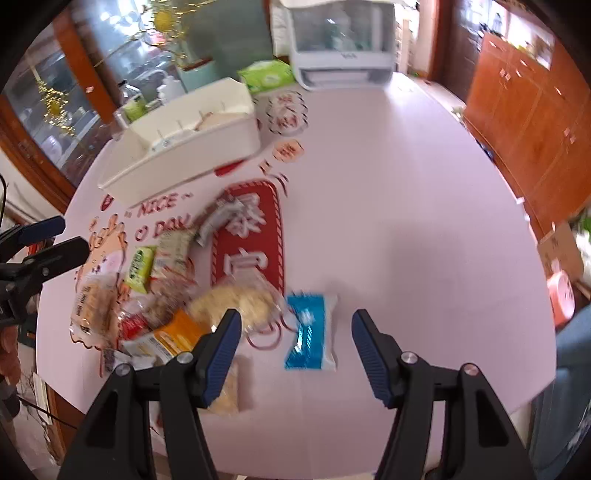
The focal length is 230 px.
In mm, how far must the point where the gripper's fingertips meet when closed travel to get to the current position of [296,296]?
95

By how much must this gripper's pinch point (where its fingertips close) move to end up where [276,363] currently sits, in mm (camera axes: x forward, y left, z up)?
(84, 22, -76)

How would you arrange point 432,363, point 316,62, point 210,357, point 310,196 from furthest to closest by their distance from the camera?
1. point 316,62
2. point 310,196
3. point 432,363
4. point 210,357

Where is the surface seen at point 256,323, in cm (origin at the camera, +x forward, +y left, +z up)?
(20.9, 3.8, -6.7)

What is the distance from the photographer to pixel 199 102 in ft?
1.330

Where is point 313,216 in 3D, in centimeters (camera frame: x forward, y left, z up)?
(28.5, -2.1, 4.8)

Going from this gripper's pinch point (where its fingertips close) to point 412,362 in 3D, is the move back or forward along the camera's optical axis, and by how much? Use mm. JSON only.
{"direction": "back", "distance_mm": 60}

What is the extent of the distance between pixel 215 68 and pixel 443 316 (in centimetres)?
72.7

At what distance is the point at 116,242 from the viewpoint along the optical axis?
12.54 inches

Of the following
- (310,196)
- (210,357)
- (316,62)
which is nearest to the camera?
(210,357)

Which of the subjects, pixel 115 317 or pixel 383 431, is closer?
pixel 383 431

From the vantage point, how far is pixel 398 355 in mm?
75

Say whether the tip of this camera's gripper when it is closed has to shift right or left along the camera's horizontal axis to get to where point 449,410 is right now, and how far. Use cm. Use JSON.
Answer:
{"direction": "right", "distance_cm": 5.4}

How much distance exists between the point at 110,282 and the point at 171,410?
0.364m

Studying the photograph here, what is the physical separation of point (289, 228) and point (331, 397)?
0.203 meters

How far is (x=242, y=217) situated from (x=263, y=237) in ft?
0.155

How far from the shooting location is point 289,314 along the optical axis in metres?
0.235

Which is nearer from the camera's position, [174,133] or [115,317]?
[115,317]

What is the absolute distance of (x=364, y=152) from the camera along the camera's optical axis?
329 mm

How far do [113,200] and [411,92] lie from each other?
0.785 metres

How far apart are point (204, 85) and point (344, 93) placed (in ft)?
1.225

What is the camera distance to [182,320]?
0.191 m

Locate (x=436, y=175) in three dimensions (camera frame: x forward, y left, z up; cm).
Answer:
(29.6, -22.5, 12.6)

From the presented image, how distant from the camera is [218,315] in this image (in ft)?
0.695

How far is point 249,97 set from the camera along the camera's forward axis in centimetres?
30.2

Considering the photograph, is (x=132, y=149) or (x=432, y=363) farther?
(x=132, y=149)

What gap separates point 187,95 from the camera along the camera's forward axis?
378 millimetres
